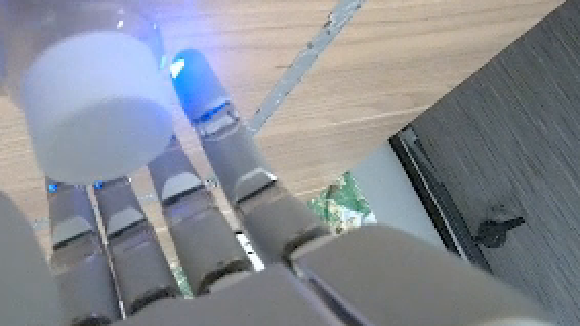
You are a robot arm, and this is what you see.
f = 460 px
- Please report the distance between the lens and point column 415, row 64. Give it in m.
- 0.39 m
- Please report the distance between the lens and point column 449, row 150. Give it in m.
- 2.04 m
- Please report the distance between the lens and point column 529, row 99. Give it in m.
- 1.78 m
